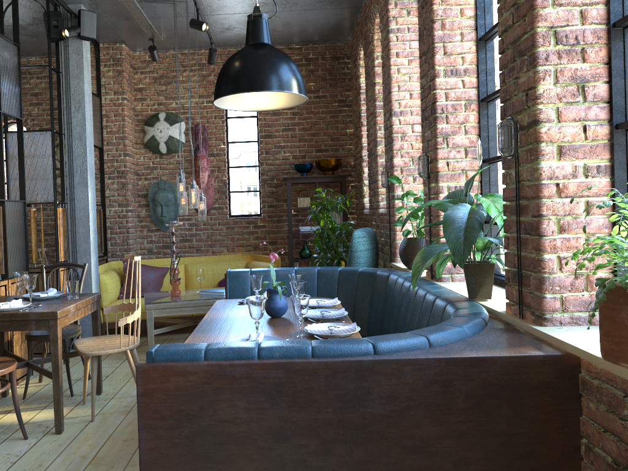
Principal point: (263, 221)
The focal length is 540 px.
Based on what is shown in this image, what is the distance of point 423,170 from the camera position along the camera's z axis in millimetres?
3200

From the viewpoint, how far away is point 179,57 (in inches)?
263

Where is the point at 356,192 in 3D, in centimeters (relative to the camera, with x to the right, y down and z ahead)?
(111, -34, 640)

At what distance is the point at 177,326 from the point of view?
4.96 metres

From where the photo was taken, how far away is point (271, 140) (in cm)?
664

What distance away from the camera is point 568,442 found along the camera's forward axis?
164cm

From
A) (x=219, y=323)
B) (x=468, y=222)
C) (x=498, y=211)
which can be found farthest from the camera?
(x=219, y=323)

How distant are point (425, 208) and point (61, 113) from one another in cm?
363

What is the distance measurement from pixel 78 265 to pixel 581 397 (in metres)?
3.60

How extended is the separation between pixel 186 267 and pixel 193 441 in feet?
15.6

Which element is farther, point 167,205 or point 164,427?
point 167,205

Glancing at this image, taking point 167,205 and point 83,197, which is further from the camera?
point 167,205

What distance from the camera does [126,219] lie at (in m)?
6.37

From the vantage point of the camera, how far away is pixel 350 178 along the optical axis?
662 centimetres

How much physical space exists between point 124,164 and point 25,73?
6.00ft

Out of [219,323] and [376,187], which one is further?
[376,187]

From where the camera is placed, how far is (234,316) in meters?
3.13

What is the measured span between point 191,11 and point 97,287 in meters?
2.93

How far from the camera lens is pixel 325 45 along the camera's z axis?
6.61 metres

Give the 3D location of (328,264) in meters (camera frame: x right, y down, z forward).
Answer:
(0.66, 0.43, 5.43)

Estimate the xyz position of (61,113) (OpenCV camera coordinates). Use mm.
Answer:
(-1945, -1038, 5204)

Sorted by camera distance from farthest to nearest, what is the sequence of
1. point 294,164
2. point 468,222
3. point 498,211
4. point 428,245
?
1. point 294,164
2. point 498,211
3. point 428,245
4. point 468,222

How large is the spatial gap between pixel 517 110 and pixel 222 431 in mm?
1538
